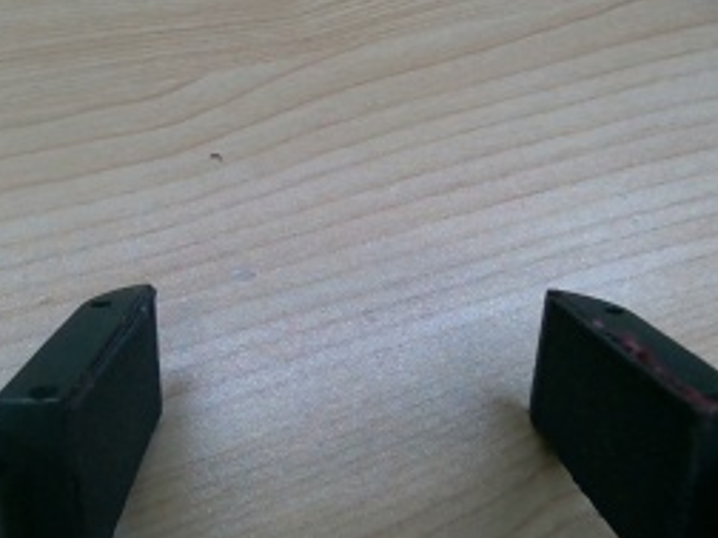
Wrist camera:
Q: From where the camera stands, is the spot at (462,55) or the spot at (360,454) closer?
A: the spot at (360,454)
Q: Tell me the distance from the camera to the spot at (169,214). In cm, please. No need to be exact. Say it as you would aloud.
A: thirteen centimetres
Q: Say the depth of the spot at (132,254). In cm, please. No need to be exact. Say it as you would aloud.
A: twelve centimetres
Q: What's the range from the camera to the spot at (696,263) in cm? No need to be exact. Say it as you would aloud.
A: thirteen centimetres
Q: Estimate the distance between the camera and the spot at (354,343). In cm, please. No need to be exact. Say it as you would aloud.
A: twelve centimetres
